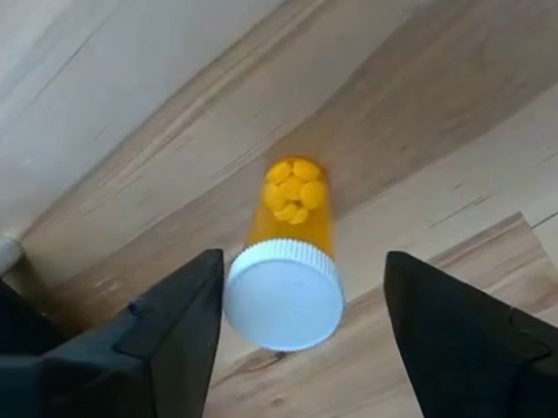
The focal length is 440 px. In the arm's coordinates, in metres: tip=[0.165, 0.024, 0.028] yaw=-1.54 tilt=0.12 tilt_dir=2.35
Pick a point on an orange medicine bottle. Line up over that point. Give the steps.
Orange medicine bottle: at (294, 219)
Where the gripper would land: (313, 272)
Gap right in the image ≈ -0.005 m
Gap up in the image ≈ 0.008 m
Image right, in the arm's axes = (cos(yaw), sin(yaw)) = (cos(-1.54), sin(-1.54)) = (0.031, -1.000)
Image up, in the arm's axes = (-sin(yaw), cos(yaw)) = (1.000, 0.031)
Move = gap right * image right + gap up * image up = -0.005 * (0.031, -1.000) + 0.008 * (1.000, 0.031) = (0.008, 0.005) m
Target = tip + move = (0.165, 0.024) + (0.008, 0.005) = (0.173, 0.029) m
Length of the move = sqrt(0.008^2 + 0.005^2) = 0.009 m
Lined up before the move (within 0.02 m)? 0.009 < 0.02, so yes
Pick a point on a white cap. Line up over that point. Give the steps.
White cap: at (283, 297)
Where the gripper would land: (313, 272)
Gap right in the image ≈ -0.006 m
Gap up in the image ≈ 0.006 m, after correcting for the viewing angle (in raw pixels, the point is below the landing spot)
Image right, in the arm's axes = (cos(yaw), sin(yaw)) = (cos(-1.54), sin(-1.54)) = (0.031, -1.000)
Image up, in the arm's axes = (-sin(yaw), cos(yaw)) = (1.000, 0.031)
Move = gap right * image right + gap up * image up = -0.006 * (0.031, -1.000) + 0.006 * (1.000, 0.031) = (0.006, 0.006) m
Target = tip + move = (0.165, 0.024) + (0.006, 0.006) = (0.171, 0.030) m
Length of the move = sqrt(0.006^2 + 0.006^2) = 0.008 m
Lined up before the move (within 0.02 m)? 0.008 < 0.02, so yes
